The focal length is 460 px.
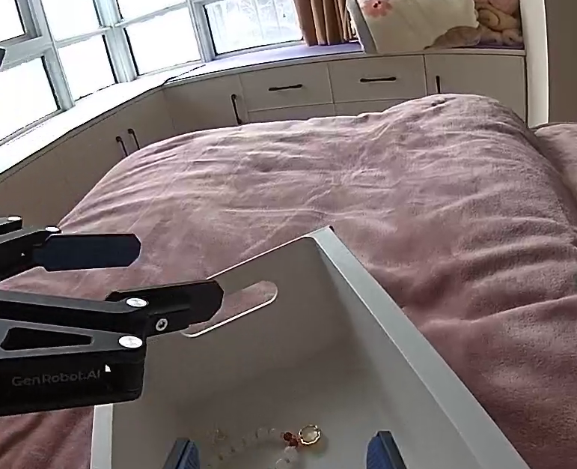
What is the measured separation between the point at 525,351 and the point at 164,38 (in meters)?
2.639

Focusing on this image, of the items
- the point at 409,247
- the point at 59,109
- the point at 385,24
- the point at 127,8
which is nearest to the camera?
the point at 409,247

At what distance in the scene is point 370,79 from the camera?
5.424ft

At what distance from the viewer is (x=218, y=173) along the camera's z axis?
749mm

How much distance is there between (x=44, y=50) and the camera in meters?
1.954

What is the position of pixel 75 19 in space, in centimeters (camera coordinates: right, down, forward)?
(-115.5, -126.3, 218.4)

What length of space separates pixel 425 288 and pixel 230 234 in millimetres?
267

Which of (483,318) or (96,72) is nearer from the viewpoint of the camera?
(483,318)

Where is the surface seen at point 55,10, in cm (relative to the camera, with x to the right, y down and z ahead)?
(-120.8, -126.6, 204.1)

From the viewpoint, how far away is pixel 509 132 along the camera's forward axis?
610mm

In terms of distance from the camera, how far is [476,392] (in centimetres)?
26.8

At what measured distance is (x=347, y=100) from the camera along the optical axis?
1719 millimetres

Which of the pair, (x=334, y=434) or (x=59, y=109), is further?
(x=59, y=109)

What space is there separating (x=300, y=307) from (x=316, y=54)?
1.564m

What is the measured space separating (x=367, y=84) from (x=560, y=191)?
1325mm

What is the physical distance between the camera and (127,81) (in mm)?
2536

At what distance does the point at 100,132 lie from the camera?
60.09 inches

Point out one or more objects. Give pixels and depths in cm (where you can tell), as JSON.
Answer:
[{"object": "white bead bracelet", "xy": [258, 466]}, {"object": "white tray", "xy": [441, 383], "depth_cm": 18.2}]
